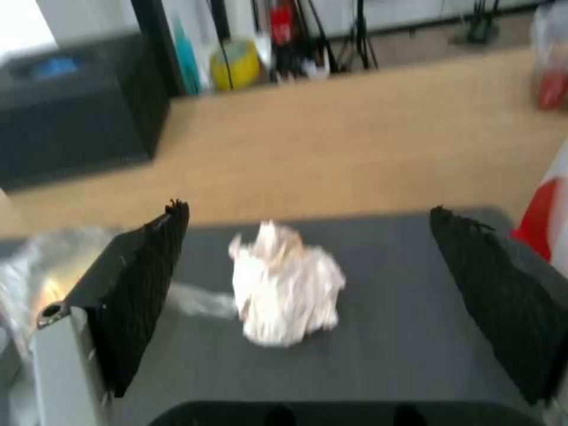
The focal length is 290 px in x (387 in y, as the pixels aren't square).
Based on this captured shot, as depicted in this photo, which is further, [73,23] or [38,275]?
[73,23]

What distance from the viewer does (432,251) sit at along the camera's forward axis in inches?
10.24

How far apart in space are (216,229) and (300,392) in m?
0.15

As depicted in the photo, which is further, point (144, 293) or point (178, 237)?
point (178, 237)

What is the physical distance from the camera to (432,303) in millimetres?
233

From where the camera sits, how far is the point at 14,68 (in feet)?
1.26

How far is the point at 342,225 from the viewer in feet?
0.94

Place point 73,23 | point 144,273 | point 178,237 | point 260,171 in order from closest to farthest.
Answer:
point 144,273 → point 178,237 → point 260,171 → point 73,23

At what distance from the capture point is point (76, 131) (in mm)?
349

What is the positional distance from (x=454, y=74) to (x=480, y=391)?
0.37 metres

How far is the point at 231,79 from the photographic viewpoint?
718mm

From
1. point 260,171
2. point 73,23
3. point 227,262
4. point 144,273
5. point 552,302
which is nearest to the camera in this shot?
point 552,302

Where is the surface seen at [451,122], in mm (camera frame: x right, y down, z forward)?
(216, -89, 371)

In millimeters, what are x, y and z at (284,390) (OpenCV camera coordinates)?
(-1, 96, 207)

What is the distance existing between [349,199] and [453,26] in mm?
2759

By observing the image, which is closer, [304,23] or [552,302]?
[552,302]

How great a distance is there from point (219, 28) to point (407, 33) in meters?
1.96

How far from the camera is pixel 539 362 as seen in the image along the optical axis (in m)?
0.07

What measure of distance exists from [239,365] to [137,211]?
203 millimetres

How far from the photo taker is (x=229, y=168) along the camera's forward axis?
1.189ft

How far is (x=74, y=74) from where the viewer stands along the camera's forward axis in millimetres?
351

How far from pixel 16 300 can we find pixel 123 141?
20.9cm

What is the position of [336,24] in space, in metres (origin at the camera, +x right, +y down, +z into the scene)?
(0.452, -1.246, 2.508)
